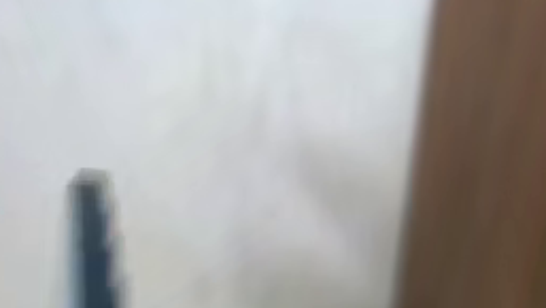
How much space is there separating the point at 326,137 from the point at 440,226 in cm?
10.7

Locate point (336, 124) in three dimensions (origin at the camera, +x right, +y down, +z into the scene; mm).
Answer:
(44, -20, 482)

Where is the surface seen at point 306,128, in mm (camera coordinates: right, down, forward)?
(24, -17, 477)

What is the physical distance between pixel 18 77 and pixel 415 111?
0.27 meters

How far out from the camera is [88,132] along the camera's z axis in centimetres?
43.2

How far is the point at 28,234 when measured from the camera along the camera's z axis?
0.47 m

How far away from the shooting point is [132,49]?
40.4 cm

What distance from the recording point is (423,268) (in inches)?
21.56

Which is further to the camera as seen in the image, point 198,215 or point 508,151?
point 198,215

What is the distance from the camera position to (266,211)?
51.8cm

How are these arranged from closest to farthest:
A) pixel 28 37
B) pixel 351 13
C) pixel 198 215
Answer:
pixel 28 37
pixel 351 13
pixel 198 215

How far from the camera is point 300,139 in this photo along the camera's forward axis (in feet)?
1.58

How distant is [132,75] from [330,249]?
0.24 metres

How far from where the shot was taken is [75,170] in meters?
0.45

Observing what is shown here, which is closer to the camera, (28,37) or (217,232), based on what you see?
(28,37)

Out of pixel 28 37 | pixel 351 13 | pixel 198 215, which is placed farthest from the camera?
pixel 198 215

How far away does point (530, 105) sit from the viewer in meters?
0.36

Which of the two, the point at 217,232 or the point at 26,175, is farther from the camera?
the point at 217,232

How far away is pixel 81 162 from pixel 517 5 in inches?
10.84

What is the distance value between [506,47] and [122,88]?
0.726 feet

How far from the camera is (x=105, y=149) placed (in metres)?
0.44

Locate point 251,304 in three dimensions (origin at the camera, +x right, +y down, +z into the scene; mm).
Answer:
(-18, 130, 585)

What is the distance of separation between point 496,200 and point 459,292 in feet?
0.35
